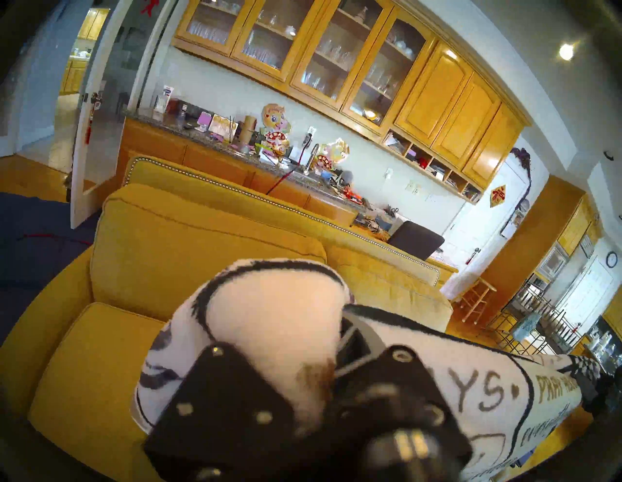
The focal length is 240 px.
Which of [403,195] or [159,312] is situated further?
[403,195]

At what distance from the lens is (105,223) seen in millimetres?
534

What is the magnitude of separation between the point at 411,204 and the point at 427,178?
1.077 ft

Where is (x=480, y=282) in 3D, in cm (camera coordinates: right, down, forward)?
(252.6, 59.7, 324.9)

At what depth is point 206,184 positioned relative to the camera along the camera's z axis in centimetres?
74.6

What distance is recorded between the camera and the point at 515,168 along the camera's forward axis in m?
2.539

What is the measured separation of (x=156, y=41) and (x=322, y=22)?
1259mm

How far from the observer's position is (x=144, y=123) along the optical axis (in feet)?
4.101

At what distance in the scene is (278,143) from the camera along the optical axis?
2.021m

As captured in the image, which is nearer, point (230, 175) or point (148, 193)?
point (148, 193)

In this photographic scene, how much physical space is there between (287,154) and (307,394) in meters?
2.195

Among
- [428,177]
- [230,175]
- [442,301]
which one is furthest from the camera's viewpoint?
[428,177]

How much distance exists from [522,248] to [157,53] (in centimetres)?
468.3

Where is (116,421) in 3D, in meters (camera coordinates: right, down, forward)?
(-0.337, 0.312, 0.310)

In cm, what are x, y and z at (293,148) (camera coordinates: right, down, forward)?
(-15.5, -83.7, 208.1)

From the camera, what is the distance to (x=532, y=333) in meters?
2.903

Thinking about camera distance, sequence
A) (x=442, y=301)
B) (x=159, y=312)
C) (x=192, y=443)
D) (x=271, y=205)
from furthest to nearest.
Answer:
(x=442, y=301)
(x=271, y=205)
(x=159, y=312)
(x=192, y=443)

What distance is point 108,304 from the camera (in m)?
0.542

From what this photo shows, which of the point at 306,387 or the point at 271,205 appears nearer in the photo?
the point at 306,387

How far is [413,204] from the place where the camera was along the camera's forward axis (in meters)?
2.572

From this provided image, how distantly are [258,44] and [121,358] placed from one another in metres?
1.896

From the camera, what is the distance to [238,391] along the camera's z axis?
66mm

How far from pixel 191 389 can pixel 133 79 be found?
2311 mm
